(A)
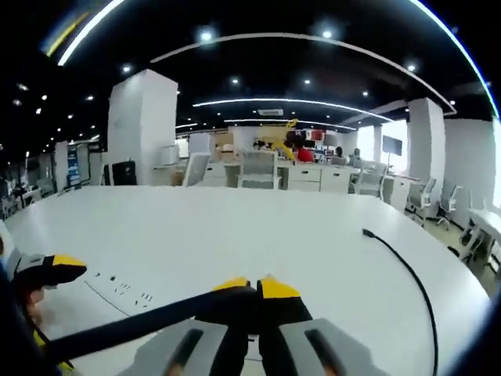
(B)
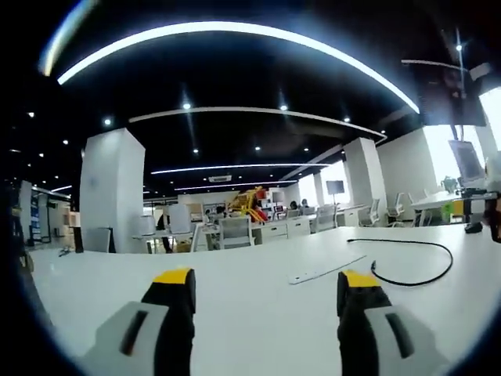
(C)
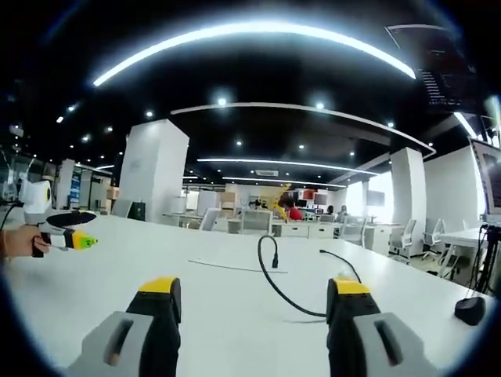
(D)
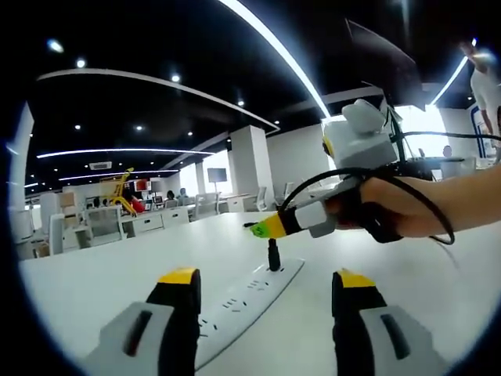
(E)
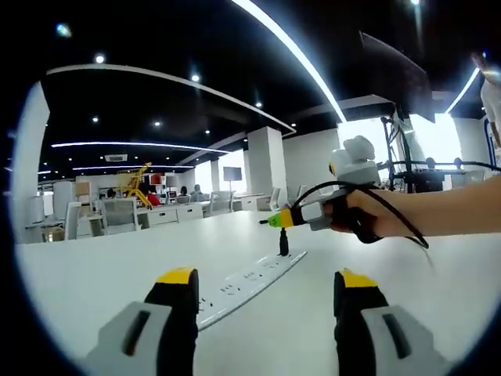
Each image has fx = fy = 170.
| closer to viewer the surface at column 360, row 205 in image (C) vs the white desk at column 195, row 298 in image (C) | the white desk at column 195, row 298 in image (C) |
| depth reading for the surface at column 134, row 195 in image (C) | 255.3 centimeters |
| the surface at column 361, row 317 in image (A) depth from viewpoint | 12.2 centimeters |
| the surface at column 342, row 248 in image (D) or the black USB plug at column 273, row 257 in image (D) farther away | the surface at column 342, row 248 in image (D) |
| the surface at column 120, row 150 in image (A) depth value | 211.4 centimeters |
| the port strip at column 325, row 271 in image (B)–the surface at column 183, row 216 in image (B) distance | 214.6 centimeters |
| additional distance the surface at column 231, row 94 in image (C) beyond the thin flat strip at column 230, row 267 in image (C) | 209.6 centimeters |
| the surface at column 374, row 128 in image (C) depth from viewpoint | 275.0 centimeters |
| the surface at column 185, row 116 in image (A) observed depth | 485.3 centimeters |
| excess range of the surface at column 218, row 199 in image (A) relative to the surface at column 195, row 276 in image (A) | 36.4 centimeters |
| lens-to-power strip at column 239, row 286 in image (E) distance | 18.9 centimeters |
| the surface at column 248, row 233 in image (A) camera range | 33.2 centimeters |
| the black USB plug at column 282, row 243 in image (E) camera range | 27.5 centimeters |
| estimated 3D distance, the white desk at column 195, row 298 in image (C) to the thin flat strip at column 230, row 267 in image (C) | 19.5 centimeters |
